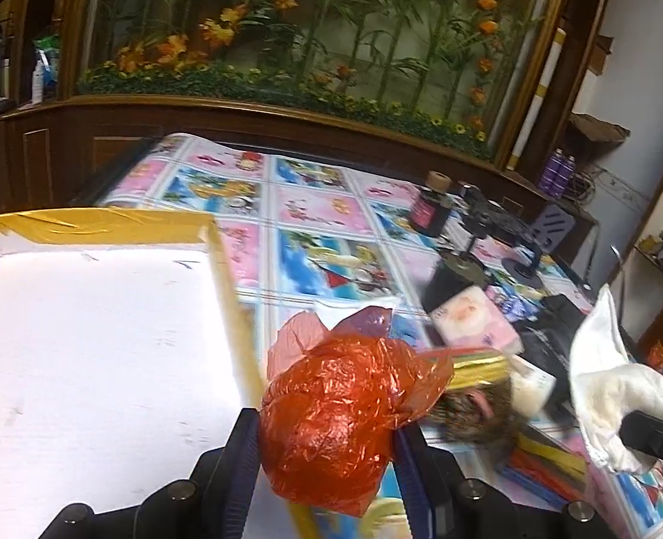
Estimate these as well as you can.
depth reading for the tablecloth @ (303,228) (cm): 46.9
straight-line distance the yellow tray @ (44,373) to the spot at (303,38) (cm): 139.1
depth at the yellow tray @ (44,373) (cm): 18.7
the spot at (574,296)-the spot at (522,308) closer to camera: spot at (522,308)
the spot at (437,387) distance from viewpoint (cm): 11.6
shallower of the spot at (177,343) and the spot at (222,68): spot at (177,343)
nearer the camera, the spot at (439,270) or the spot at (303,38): spot at (439,270)
